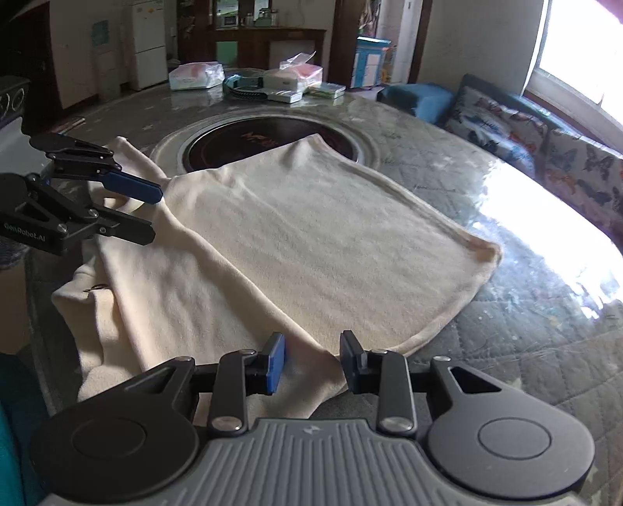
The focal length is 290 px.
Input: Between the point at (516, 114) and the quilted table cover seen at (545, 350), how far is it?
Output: roughly 174.9 cm
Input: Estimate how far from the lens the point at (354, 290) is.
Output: roughly 20.4 cm
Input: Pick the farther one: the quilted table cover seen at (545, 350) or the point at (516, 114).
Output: the point at (516, 114)
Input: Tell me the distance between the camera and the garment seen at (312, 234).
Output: roughly 23.9 cm
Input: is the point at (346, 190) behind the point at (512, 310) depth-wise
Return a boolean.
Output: true
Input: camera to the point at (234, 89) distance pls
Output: roughly 48.1 cm
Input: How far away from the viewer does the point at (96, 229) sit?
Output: roughly 14.9 cm
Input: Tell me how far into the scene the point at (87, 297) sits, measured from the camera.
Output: roughly 15.7 cm
